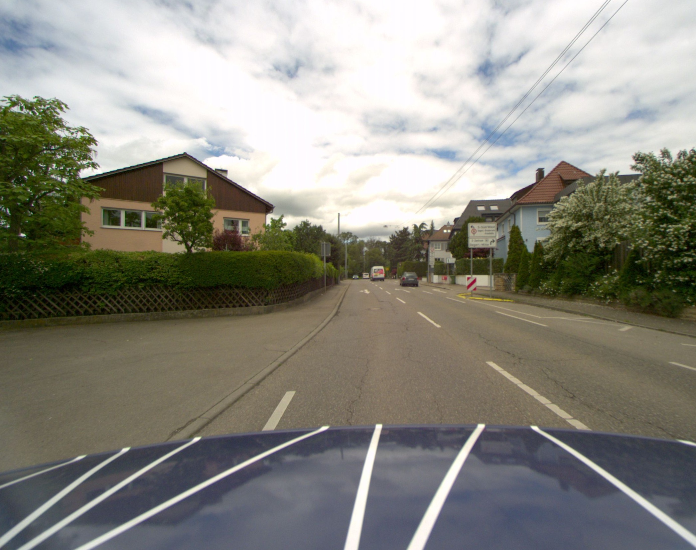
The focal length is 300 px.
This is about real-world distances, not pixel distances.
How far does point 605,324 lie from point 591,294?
3.54 meters

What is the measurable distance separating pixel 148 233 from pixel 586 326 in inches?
912

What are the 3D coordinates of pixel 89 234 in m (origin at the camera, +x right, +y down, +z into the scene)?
(-11.98, -1.89, 15.68)

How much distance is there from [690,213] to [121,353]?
1547 cm

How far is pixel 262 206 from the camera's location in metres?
22.9

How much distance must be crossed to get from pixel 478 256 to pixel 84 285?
95.5ft

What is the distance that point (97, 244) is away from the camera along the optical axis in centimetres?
1935

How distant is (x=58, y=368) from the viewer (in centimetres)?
661

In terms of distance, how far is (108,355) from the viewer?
737 centimetres

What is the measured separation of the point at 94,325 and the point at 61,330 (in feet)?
2.63

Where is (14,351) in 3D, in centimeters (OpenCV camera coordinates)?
(-749, 174, 778)

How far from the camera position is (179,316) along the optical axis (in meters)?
10.5

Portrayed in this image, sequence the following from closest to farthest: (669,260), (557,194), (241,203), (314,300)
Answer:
(669,260) → (314,300) → (241,203) → (557,194)

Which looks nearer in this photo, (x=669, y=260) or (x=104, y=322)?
(x=669, y=260)

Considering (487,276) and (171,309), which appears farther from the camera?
(487,276)

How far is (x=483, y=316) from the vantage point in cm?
1059

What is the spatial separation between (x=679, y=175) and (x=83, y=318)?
59.7 ft

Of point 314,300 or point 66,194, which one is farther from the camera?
point 314,300

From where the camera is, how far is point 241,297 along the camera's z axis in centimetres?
1093

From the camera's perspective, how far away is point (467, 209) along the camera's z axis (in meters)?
44.8

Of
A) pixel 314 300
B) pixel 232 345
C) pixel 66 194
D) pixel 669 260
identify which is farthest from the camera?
pixel 314 300

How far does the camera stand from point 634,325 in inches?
326

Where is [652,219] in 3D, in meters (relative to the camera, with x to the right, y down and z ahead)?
(9.17, -1.67, 8.12)
